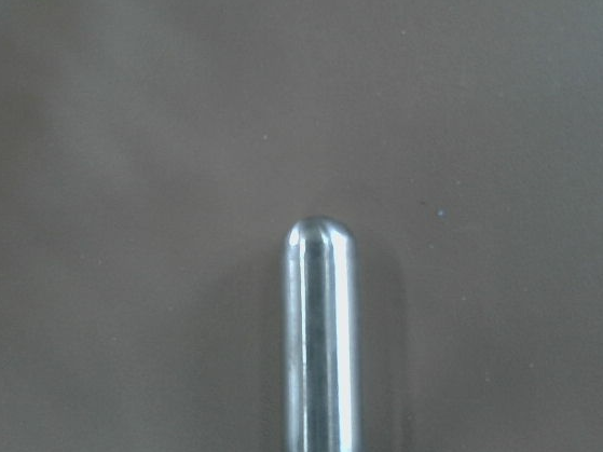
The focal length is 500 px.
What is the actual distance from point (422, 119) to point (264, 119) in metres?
0.05

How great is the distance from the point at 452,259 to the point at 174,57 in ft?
0.38

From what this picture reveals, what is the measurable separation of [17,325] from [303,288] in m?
0.11

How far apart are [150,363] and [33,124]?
0.10 meters

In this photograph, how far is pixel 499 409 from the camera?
6.14 inches

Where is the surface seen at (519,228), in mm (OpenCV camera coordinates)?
(67, 1, 156)

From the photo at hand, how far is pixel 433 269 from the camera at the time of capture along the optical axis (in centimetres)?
16.0

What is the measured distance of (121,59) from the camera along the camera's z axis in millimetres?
178

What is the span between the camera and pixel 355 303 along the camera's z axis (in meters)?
0.16

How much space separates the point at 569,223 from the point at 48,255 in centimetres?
17.6

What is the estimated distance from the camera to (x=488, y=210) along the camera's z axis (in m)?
0.16

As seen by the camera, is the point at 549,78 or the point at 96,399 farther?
the point at 96,399

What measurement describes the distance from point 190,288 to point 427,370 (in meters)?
0.08

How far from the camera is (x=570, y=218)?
0.15 metres

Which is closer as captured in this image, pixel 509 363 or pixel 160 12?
pixel 509 363

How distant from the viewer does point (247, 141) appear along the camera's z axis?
0.559 feet

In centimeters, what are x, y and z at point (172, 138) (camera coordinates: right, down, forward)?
(-4.5, -3.1, 17.5)

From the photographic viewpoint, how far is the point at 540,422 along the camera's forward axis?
0.15 metres

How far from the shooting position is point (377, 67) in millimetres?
164

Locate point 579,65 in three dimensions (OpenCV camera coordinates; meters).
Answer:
(0.085, -0.049, 0.155)
